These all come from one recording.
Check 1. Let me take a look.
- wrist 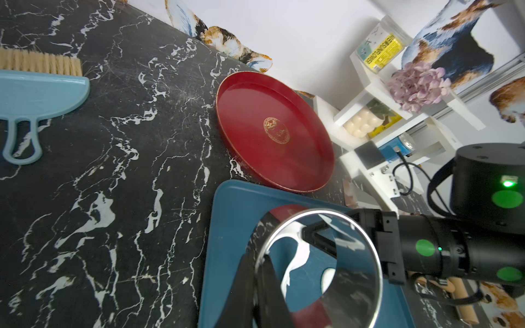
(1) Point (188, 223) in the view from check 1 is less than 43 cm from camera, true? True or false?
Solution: true
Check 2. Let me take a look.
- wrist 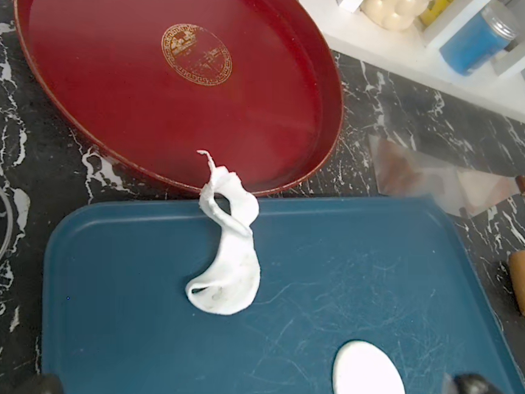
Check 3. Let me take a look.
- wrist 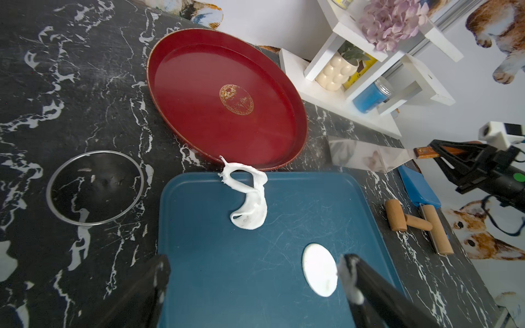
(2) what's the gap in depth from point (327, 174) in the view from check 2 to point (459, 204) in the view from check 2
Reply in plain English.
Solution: The depth of point (459, 204) in the view from check 2 exceeds that of point (327, 174) in the view from check 2 by 7.6 cm.
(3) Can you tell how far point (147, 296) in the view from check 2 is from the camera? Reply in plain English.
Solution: Point (147, 296) in the view from check 2 lies at roughly 26.9 cm from the camera.
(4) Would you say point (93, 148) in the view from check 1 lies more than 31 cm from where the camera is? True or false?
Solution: false
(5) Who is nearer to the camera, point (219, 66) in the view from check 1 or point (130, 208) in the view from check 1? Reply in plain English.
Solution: Between point (219, 66) in the view from check 1 and point (130, 208) in the view from check 1, the one closer to the camera is point (130, 208) in the view from check 1.
